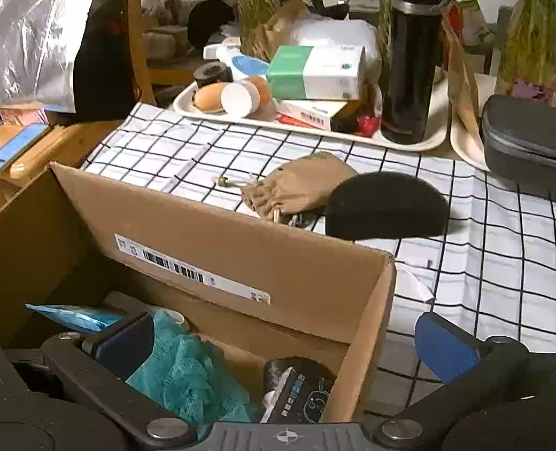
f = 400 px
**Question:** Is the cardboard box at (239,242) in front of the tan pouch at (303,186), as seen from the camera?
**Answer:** Yes

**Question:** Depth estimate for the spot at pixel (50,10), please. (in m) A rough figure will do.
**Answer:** 0.62

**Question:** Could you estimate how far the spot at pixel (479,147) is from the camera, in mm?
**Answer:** 482

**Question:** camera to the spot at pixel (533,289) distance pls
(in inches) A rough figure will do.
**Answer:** 13

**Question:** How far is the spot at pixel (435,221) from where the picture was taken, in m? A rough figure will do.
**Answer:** 0.38

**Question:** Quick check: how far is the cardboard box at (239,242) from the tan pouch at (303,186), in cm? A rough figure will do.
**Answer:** 23

